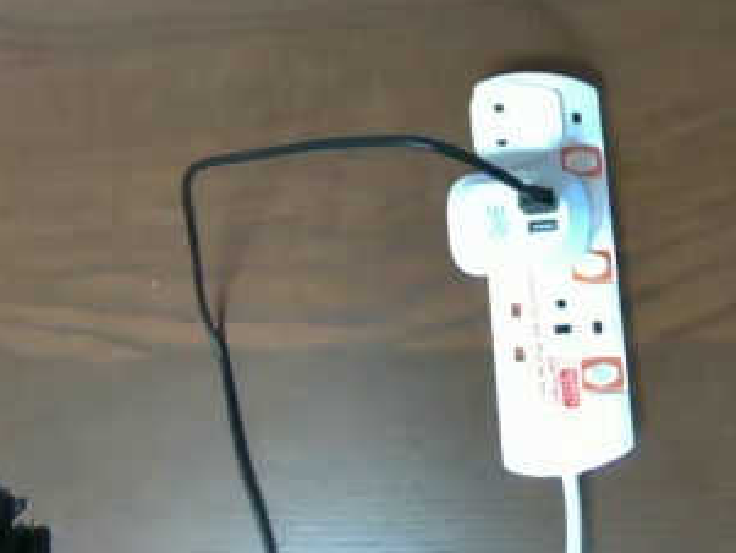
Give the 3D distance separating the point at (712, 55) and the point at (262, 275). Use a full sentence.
A straight line from the point at (712, 55) to the point at (262, 275) would be 11.0 inches long.
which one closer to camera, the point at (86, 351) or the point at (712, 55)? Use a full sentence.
Of the point at (86, 351) and the point at (712, 55), the lower depth value goes to the point at (712, 55).
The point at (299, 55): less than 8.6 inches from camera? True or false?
False.
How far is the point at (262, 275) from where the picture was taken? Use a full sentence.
From where the picture was taken, the point at (262, 275) is about 18.4 inches away.
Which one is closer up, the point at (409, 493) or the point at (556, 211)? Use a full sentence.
Looking at the point at (409, 493) and the point at (556, 211), what sits nearer the lens is the point at (556, 211).
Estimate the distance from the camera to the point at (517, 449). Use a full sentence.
In camera coordinates, the point at (517, 449) has a depth of 16.0 inches.
